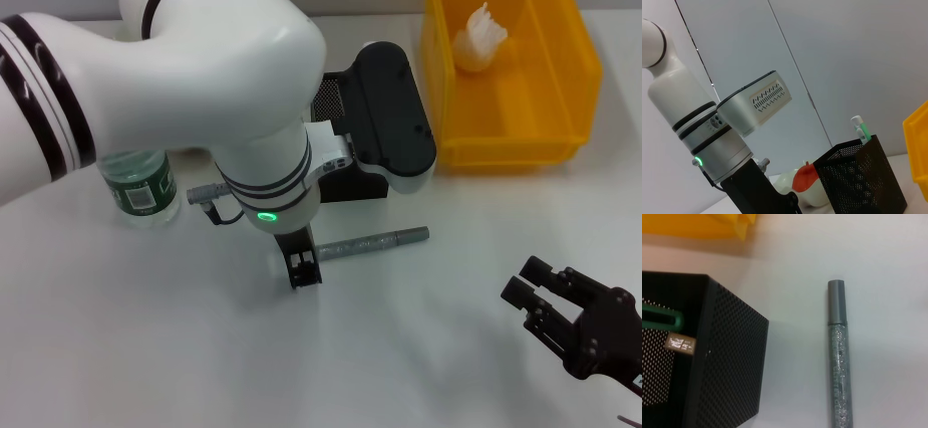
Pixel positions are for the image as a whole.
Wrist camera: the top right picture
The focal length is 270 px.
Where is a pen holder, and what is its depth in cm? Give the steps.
Position in the image: (857, 179)
Opposite edges: (828, 197), (892, 169)
Apparent size = √((892 − 828)² + (197 − 169)²) = 70 px
Real size ≈ 9.8 cm
Distance from the camera = focal length × real size / apparent size = 270 × 9.8 / 70 = 37.8 cm
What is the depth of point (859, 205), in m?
0.356
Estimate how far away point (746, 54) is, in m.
0.853
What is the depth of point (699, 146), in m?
0.360
